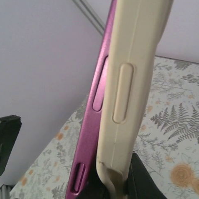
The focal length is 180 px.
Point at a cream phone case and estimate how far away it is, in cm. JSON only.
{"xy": [127, 94], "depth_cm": 5.2}
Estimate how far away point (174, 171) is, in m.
0.37
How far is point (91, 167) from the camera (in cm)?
6.7
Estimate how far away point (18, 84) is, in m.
0.62
